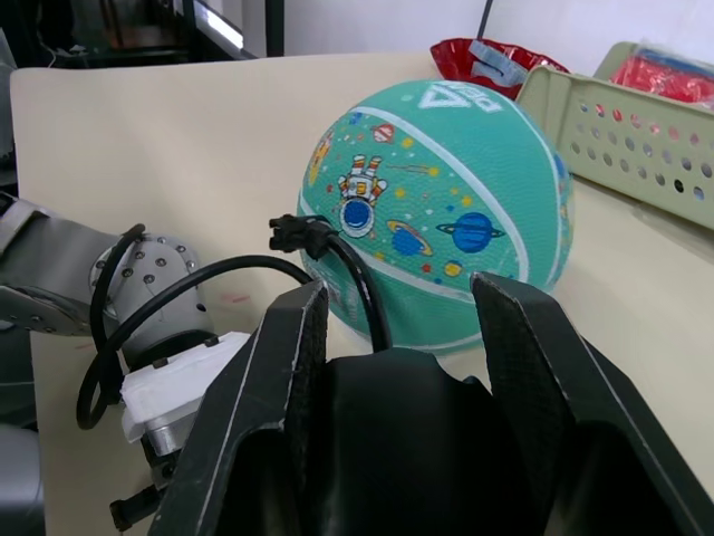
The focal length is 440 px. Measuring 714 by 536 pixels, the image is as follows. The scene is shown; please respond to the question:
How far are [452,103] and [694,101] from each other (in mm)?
478

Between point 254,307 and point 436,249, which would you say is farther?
point 254,307

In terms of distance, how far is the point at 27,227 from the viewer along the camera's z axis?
227 mm

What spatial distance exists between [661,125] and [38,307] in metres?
0.536

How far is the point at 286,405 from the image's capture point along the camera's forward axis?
59 mm

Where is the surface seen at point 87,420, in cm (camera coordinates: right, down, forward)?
(-13.4, 7.7, 21.1)

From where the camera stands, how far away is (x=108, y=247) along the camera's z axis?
0.243 meters

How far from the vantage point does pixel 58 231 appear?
235 mm

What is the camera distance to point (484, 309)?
93 millimetres

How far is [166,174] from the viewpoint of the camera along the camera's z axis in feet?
1.451

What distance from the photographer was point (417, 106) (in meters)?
0.224

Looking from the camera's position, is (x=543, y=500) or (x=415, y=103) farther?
(x=415, y=103)

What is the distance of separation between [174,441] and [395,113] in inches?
7.10

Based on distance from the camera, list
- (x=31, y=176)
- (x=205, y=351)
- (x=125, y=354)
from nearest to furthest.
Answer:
(x=205, y=351)
(x=125, y=354)
(x=31, y=176)

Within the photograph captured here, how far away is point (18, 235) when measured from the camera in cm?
22.3

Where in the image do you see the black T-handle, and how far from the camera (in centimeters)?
(136, 508), 19.8 centimeters

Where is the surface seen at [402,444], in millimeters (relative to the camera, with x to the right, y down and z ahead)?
(7, 28, 68)

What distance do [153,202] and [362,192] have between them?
0.272 metres
